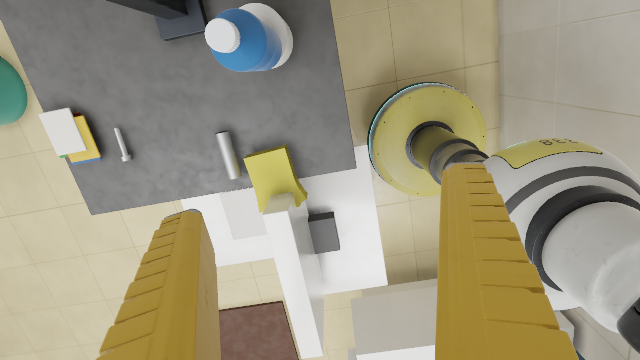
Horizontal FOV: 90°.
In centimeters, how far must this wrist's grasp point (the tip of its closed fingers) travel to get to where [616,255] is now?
42.6

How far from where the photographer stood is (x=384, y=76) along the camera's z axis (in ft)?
4.756

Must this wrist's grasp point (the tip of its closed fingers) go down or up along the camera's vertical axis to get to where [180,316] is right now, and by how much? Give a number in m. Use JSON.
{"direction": "down", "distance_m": 0.021}

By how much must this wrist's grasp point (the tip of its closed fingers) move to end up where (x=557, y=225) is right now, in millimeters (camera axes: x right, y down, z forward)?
(351, 52, 310)

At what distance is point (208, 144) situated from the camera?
0.694 meters

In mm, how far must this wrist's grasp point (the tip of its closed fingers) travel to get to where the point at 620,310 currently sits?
439

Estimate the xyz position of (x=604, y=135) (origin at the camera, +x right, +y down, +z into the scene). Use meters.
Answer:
(0.819, -0.128, 0.927)

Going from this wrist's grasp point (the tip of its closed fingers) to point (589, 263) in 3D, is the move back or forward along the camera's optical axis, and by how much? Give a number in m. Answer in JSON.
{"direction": "forward", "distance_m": 0.245}

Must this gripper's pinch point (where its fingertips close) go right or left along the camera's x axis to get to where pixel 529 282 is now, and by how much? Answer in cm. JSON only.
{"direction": "right", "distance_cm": 4.6}

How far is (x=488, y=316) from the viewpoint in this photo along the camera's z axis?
6.6 centimetres

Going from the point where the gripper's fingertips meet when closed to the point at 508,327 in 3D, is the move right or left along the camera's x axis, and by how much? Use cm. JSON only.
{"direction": "right", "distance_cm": 3.5}

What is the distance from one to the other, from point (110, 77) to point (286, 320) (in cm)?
161.4

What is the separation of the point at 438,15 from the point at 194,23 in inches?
44.85

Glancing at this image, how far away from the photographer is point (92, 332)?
77.28 inches

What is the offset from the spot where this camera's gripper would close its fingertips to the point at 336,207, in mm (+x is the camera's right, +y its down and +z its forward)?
(43, 58, 701)

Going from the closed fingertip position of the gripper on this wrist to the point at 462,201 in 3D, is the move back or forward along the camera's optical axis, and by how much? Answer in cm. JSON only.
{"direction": "back", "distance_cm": 5.1}

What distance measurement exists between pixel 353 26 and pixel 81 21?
1.037 m

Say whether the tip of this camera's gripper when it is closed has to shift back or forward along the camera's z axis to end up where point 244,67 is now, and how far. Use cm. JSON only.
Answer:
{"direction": "forward", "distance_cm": 22.8}

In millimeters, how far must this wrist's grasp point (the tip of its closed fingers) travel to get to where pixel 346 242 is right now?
756

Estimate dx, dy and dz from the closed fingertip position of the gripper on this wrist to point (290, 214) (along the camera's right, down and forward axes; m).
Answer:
(-0.058, 0.050, 0.452)
